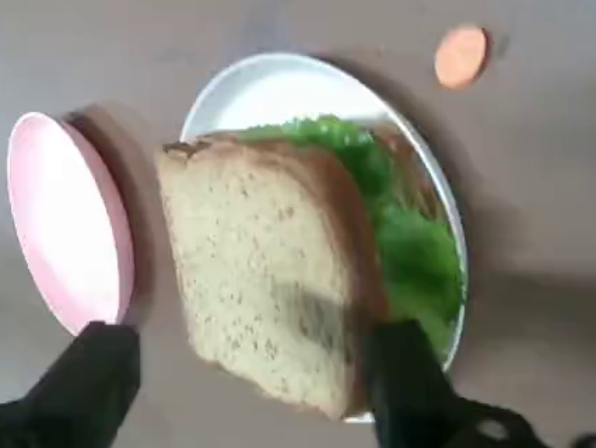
Question: Is the small orange scrap's width under 1cm? Answer yes or no.
Answer: no

Question: How far is the small orange scrap from where the picture was taken, in cm? Round it.
Answer: 21

